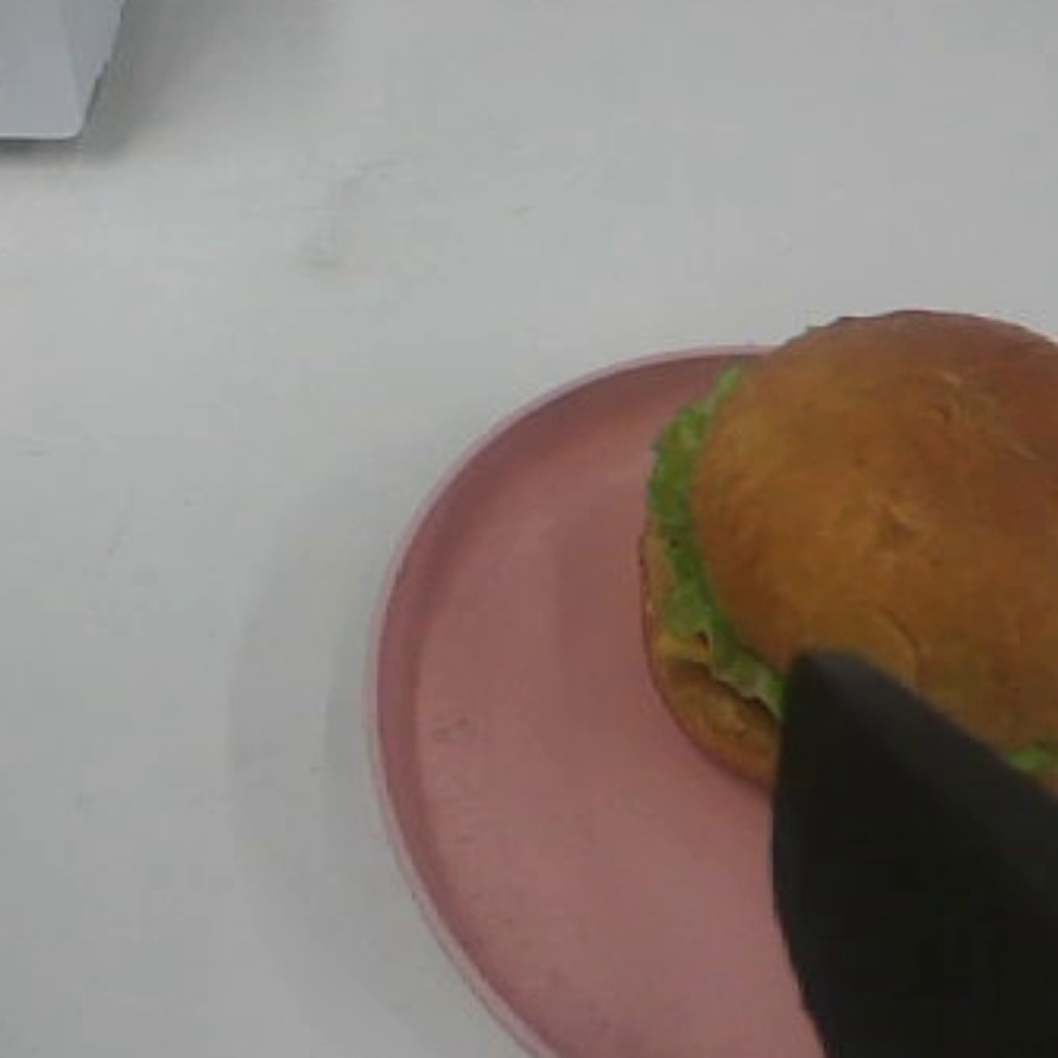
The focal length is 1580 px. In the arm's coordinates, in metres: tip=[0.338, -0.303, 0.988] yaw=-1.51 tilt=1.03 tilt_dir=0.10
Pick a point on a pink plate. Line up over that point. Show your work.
Pink plate: at (543, 822)
Where the gripper would land: below the image
Offset right in the image ≈ 0.042 m
Offset up in the image ≈ 0.094 m
Image right, in the arm's axes = (cos(yaw), sin(yaw)) = (cos(-1.51), sin(-1.51)) = (0.061, -0.998)
Image up, in the arm's axes = (-sin(yaw), cos(yaw)) = (0.998, 0.061)
Move = offset right × image right + offset up × image up = 0.042 × (0.061, -0.998) + 0.094 × (0.998, 0.061) = (0.096, -0.036) m
Goal = tip + move = (0.338, -0.303) + (0.096, -0.036) = (0.434, -0.339) m
Length of the move = √(0.096² + (-0.036)²) = 0.103 m
Already lined up (within 0.02 m)? 0.103 ≥ 0.02, so no
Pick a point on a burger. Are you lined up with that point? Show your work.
Burger: at (939, 521)
Where the gripper would land: below the image
Offset right in the image ≈ 0.115 m
Offset up in the image ≈ 0.117 m
Image right, in the arm's axes = (cos(yaw), sin(yaw)) = (cos(-1.51), sin(-1.51)) = (0.061, -0.998)
Image up, in the arm's axes = (-sin(yaw), cos(yaw)) = (0.998, 0.061)
Move = offset right × image right + offset up × image up = 0.115 × (0.061, -0.998) + 0.117 × (0.998, 0.061) = (0.124, -0.108) m
Goal = tip + move = (0.338, -0.303) + (0.124, -0.108) = (0.462, -0.411) m
Length of the move = √(0.124² + (-0.108)²) = 0.164 m
Lined up (within 0.02 m)? 0.164 ≥ 0.02, so no
